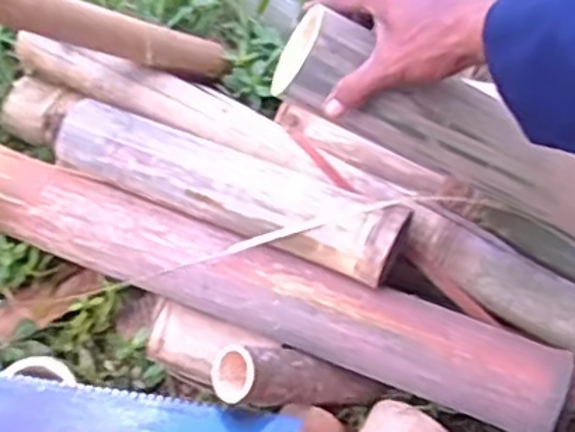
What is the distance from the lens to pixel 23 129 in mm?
872

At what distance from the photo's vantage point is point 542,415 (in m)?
0.681

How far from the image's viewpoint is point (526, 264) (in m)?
0.757

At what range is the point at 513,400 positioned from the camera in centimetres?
68.5

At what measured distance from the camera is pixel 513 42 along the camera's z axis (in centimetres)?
52.4

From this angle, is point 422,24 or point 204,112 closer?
point 422,24

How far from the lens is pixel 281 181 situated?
2.412ft

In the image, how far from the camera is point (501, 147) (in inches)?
25.47

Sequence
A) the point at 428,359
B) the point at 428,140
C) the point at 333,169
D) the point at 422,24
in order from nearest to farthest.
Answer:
the point at 422,24 → the point at 428,140 → the point at 428,359 → the point at 333,169

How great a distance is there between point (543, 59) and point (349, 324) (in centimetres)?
29.9

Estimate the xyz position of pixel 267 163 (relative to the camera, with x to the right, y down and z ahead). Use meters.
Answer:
(-0.019, -0.048, 0.750)

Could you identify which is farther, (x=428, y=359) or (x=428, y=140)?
(x=428, y=359)

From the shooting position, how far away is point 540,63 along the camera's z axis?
1.694 feet

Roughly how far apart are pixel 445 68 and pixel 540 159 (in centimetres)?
13.3

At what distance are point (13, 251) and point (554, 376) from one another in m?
0.515

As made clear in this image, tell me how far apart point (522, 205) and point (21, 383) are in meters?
0.463

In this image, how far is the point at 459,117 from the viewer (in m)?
0.634

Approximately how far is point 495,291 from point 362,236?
144 millimetres

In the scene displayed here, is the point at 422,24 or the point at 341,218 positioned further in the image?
the point at 341,218

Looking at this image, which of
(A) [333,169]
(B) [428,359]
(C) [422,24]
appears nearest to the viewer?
(C) [422,24]

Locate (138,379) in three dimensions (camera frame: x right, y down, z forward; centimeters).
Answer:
(-14.2, 15.5, 78.9)

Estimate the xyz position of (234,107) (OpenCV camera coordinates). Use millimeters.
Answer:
(-52, -107, 803)

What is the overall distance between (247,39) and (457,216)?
12.34 inches
